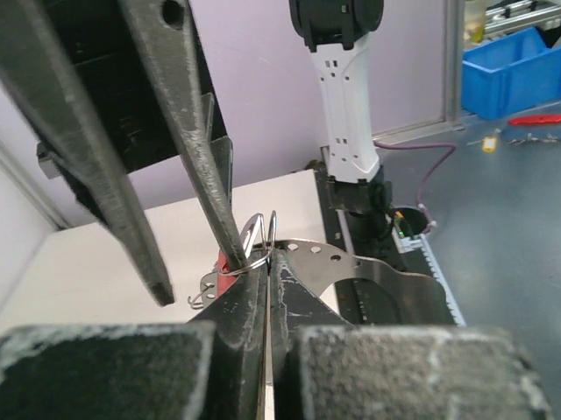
Q1. How far off is the surface at [259, 64] from the surface at [217, 31] in inches? Reply in plain English.
A1. ~4.0 inches

Q2. distance from camera to the surface at [258, 87] in inches? Reply in plain English.
A2. 31.9 inches from the camera.

Q3. Please compare the surface at [74, 208] and the surface at [434, 382] and say which is nearer to the camera. Reply in plain English.
A3. Going with the surface at [434, 382].

Q4. distance from camera to the surface at [240, 105] in inches? Reply in plain English.
A4. 32.7 inches from the camera.

Q5. Give me the range from the camera to the surface at [259, 64]. Measure in inches. Reply in plain English.
A5. Roughly 30.6 inches.

Q6. Measure how far the surface at [74, 208] and the surface at [434, 382] are from each other. Measure in inches. Reply in plain English.
A6. 43.8 inches or so.

Q7. Not the pixel distance, the real one: how far is the surface at [258, 87] from the surface at [240, 105] in inches? Reply in plain English.
A7. Around 2.2 inches, point to point.

